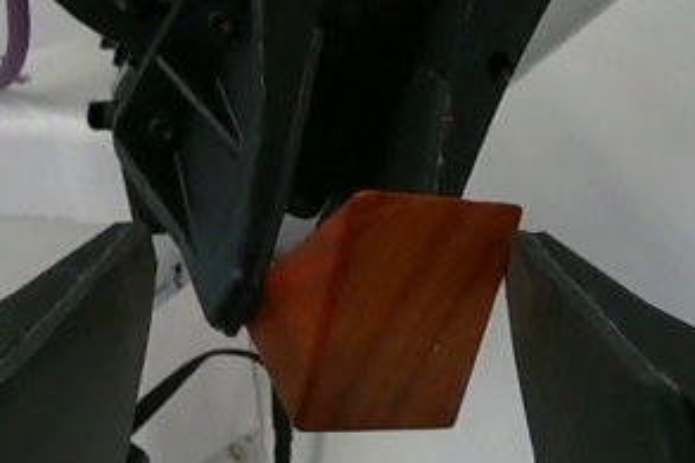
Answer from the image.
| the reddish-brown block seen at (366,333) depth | 15 cm. |
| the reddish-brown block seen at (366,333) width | 4 cm. |
